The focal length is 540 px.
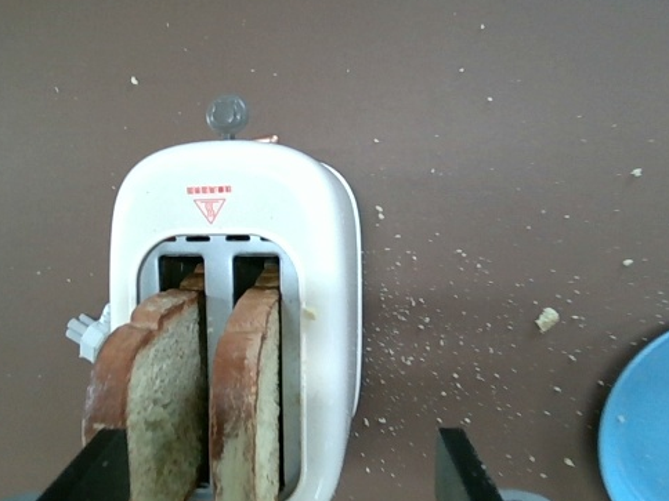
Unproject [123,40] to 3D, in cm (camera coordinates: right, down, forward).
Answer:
(-17.8, -17.8, 44.1)

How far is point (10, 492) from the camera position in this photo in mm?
479

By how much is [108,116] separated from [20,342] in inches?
8.54

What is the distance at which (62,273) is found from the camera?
46.0 centimetres

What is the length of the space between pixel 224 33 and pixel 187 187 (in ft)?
0.703

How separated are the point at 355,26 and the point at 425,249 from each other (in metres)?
0.187

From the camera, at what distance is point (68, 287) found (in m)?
0.460

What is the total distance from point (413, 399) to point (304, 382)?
0.187 m

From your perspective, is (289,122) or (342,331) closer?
(342,331)

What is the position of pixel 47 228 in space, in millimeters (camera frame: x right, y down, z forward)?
(-251, -19, 458)

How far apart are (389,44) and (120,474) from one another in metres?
0.372

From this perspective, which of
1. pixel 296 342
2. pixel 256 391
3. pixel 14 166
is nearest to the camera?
pixel 256 391

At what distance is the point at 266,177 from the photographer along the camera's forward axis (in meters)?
0.275

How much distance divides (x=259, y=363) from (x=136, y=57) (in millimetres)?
332

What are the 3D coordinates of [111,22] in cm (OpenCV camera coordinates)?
(-18.9, -19.3, 44.1)

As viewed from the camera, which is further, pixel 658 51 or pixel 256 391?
pixel 658 51

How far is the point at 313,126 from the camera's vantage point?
1.421 ft

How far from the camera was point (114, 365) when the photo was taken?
222mm

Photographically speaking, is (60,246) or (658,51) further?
(60,246)

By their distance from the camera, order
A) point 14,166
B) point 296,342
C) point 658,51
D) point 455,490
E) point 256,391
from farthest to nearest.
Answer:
1. point 14,166
2. point 658,51
3. point 296,342
4. point 256,391
5. point 455,490

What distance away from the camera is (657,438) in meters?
0.419

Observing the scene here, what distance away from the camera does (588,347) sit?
0.426m

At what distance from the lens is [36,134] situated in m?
0.453
